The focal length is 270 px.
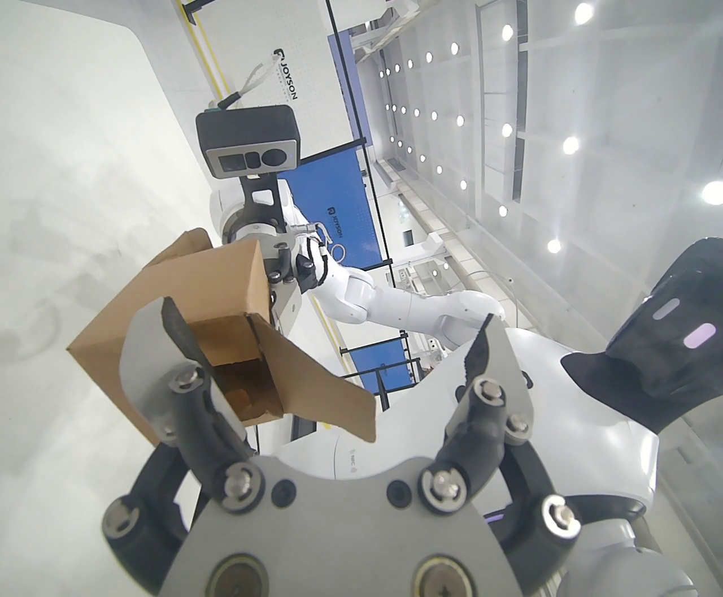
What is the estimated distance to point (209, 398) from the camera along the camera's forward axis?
7.4 centimetres

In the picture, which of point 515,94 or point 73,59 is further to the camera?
point 515,94

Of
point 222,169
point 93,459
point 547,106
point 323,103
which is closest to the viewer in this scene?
point 222,169

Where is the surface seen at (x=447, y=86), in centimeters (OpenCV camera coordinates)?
(194.8, -412.7, 494.2)

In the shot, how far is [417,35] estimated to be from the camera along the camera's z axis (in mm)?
5038

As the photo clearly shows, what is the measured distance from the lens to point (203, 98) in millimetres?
2065

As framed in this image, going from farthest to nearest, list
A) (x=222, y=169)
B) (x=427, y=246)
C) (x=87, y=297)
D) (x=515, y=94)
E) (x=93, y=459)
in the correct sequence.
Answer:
(x=427, y=246) > (x=515, y=94) > (x=87, y=297) > (x=93, y=459) > (x=222, y=169)

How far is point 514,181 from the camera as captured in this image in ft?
14.668

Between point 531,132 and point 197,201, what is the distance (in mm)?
4875

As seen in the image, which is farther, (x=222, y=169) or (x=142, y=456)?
(x=142, y=456)

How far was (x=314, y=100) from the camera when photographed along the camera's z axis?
2.428m

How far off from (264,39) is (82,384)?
10.035ft

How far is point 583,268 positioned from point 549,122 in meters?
2.035

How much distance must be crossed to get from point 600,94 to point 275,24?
342.9cm

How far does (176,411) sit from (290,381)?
0.074 m

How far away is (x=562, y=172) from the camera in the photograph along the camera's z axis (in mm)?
3458

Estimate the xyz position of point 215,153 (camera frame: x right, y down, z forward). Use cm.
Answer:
(-8.6, -10.0, 17.5)

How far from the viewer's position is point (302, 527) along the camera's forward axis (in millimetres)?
51

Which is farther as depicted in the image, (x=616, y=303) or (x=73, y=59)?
(x=616, y=303)

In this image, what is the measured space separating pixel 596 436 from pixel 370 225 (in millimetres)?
3004

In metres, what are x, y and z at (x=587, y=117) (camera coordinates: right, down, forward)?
(2.812, -2.164, 2.885)

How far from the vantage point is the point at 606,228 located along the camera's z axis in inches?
124.02

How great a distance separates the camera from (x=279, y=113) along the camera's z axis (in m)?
0.181
